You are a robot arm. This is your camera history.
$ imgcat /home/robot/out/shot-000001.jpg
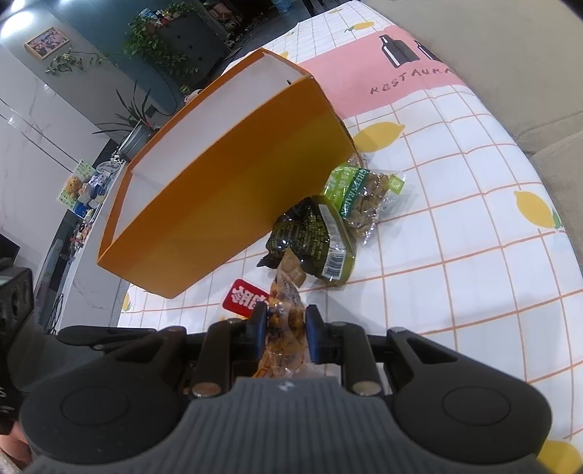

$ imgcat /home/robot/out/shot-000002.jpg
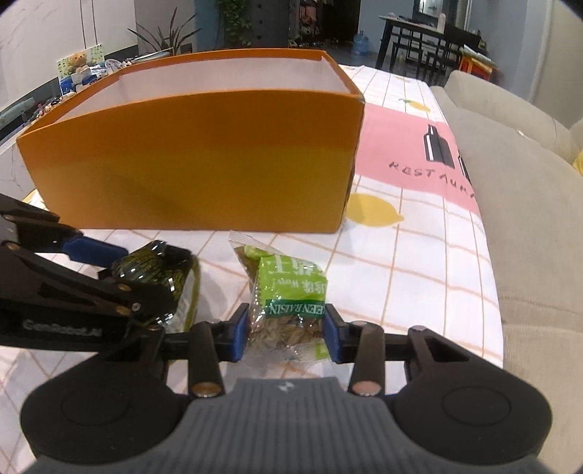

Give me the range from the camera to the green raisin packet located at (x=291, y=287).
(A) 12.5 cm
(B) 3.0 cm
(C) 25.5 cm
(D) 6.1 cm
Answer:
(A)
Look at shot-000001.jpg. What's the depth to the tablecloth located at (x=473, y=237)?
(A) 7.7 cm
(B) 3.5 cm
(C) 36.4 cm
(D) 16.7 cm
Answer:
(D)
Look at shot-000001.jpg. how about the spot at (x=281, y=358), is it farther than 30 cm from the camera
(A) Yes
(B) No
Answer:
(B)
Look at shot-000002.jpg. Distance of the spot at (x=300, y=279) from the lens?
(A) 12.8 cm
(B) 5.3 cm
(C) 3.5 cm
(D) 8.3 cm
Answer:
(A)
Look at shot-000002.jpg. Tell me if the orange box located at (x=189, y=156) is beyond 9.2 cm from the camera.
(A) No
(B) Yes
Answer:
(B)
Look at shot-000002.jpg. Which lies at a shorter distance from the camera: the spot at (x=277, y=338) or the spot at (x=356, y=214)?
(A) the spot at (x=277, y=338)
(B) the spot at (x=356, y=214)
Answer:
(A)
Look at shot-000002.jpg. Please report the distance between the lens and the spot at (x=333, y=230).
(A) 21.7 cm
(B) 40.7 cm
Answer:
(A)
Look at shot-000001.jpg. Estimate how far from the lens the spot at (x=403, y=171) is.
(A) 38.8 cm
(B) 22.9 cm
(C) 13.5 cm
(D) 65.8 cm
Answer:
(B)
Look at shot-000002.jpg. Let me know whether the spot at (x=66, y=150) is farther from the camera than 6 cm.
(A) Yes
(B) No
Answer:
(A)
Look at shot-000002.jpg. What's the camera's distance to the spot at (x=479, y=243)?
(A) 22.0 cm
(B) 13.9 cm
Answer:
(A)
